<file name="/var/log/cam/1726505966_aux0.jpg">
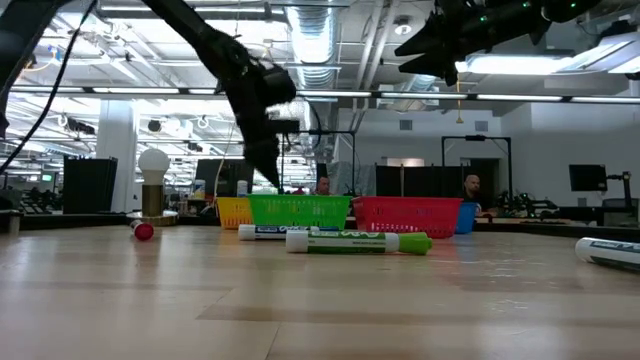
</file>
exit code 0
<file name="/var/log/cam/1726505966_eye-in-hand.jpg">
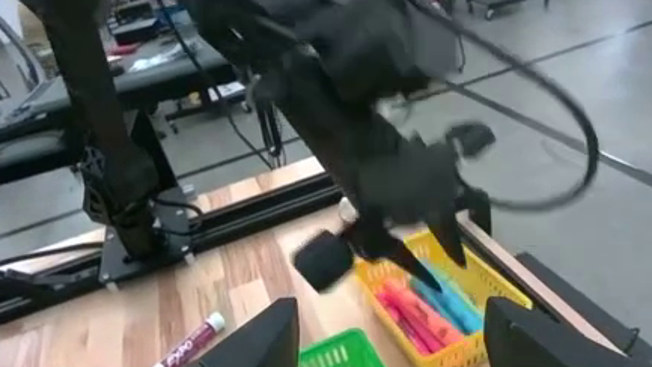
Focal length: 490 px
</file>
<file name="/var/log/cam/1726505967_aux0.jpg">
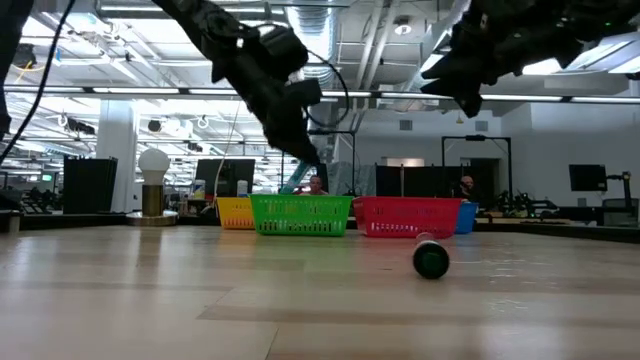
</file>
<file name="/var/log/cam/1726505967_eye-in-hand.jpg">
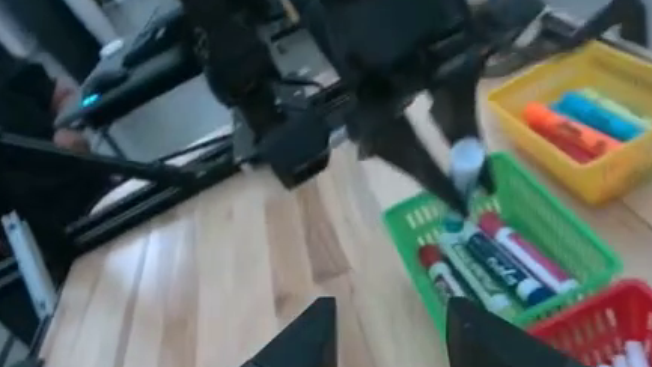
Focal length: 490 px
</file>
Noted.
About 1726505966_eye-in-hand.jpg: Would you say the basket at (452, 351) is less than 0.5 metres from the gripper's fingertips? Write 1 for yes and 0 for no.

1

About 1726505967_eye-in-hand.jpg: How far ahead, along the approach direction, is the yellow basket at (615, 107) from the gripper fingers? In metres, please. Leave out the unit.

0.337

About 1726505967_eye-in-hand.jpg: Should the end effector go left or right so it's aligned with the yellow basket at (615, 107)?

right

